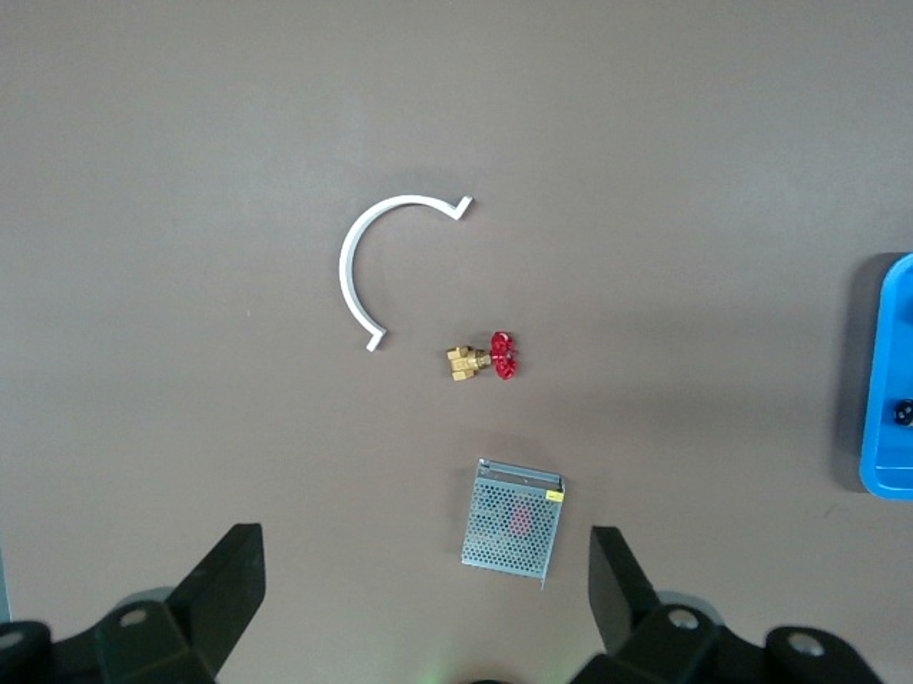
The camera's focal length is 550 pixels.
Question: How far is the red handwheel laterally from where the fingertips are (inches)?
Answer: 2.1 right

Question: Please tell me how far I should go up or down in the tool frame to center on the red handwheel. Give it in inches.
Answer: 1.2 up

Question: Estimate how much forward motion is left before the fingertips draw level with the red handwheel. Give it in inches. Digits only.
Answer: 16.8

